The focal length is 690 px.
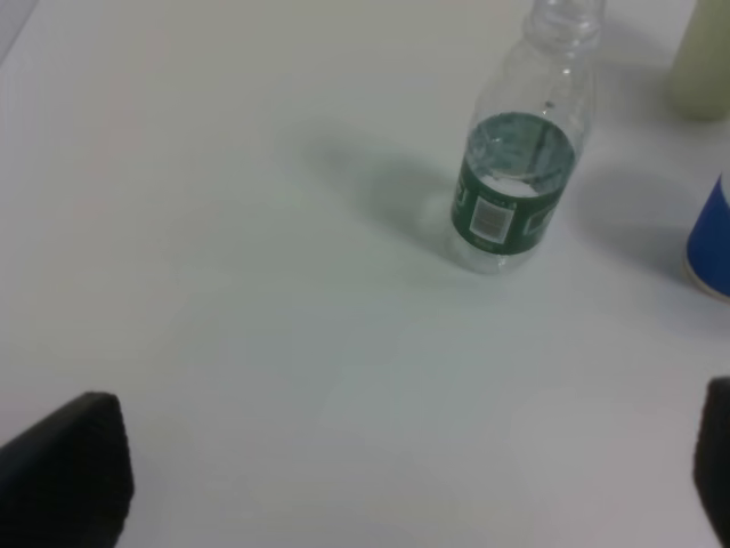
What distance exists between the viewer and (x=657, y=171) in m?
0.474

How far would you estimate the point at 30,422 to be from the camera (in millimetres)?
341

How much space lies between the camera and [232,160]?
46.5 cm

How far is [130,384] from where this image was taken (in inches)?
14.03

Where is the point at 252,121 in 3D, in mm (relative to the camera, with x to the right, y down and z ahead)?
(-78, -104, 489)

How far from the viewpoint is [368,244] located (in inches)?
16.65

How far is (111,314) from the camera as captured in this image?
0.383 m

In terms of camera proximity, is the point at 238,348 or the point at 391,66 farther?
the point at 391,66

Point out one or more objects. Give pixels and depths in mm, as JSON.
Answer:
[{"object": "label", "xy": [510, 192], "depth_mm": 353}]

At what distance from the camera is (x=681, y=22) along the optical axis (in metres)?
0.583

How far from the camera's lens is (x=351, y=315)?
1.279ft

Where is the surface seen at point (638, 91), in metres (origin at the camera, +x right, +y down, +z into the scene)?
(0.206, -0.133, 0.525)

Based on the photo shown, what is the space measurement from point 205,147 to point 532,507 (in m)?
0.304

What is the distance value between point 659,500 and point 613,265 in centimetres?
14.4

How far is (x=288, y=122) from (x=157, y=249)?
13.8 centimetres

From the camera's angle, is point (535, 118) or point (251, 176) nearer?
point (535, 118)

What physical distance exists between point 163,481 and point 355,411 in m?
0.096
